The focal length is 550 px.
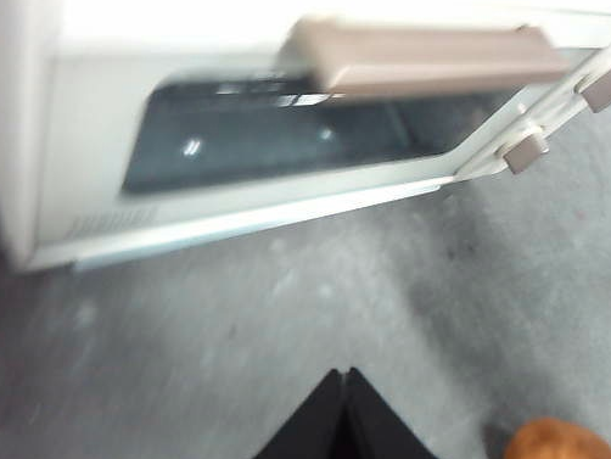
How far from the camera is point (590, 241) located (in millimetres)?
516

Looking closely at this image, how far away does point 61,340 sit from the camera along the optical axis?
292mm

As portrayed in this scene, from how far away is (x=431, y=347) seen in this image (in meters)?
0.383

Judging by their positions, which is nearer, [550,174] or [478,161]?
[478,161]

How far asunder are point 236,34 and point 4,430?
0.212m

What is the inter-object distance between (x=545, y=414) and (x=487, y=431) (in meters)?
0.060

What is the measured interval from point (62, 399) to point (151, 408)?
42mm

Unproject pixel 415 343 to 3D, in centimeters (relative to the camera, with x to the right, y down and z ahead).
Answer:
(7.7, 8.0, 37.9)

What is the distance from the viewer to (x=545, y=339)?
0.433 metres

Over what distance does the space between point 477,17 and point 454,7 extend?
1.7 cm

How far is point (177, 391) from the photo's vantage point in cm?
30.2

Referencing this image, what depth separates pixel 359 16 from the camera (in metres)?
0.196

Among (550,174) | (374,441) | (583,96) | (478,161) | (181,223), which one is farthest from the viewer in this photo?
(550,174)

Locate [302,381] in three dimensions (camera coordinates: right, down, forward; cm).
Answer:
(-0.2, 9.2, 33.3)

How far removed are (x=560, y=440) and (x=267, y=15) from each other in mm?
305

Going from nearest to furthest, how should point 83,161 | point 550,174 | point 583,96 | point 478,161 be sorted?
point 83,161 → point 583,96 → point 478,161 → point 550,174

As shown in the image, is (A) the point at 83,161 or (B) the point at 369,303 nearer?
(A) the point at 83,161

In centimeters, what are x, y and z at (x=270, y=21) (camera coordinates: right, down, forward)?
(-1.1, -6.7, 18.3)

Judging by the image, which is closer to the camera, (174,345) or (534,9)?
(534,9)

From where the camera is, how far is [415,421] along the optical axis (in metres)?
0.351

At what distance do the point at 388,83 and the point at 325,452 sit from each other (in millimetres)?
137

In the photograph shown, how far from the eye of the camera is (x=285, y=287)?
359 mm

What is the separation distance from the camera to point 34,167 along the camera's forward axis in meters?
0.211
